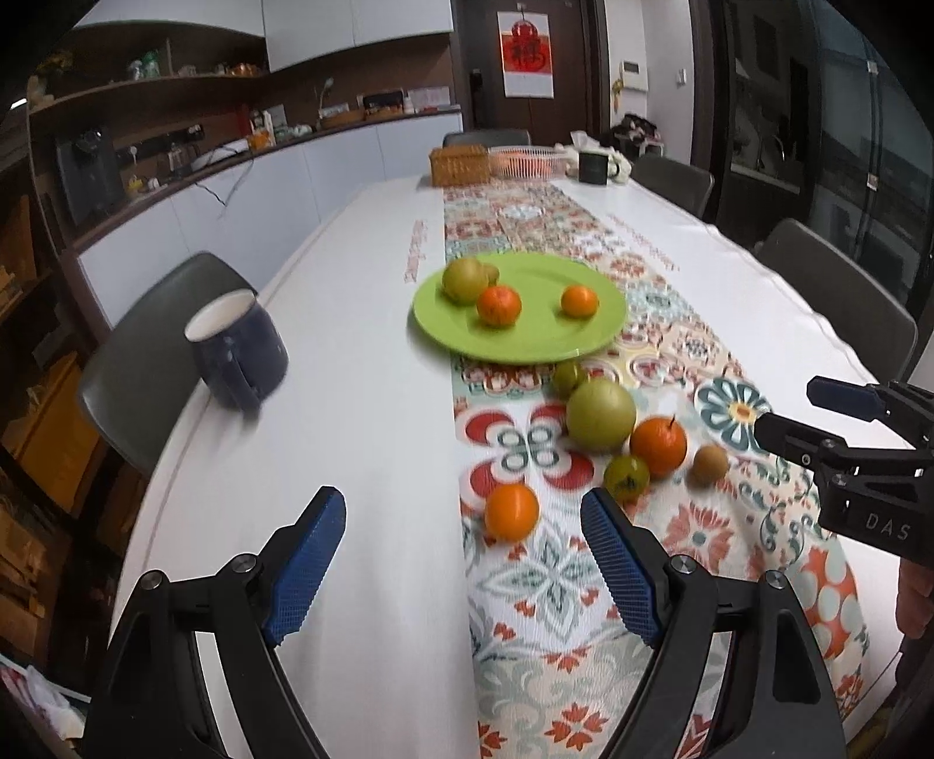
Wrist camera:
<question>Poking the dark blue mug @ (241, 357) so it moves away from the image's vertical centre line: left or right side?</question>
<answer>Right</answer>
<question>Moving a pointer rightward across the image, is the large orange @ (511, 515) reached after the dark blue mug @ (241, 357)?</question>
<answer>Yes</answer>
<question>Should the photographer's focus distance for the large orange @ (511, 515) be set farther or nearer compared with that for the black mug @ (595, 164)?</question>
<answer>Nearer</answer>
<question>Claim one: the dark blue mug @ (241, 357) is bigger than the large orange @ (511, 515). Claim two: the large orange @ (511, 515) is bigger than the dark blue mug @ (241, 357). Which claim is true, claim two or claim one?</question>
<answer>Claim one</answer>
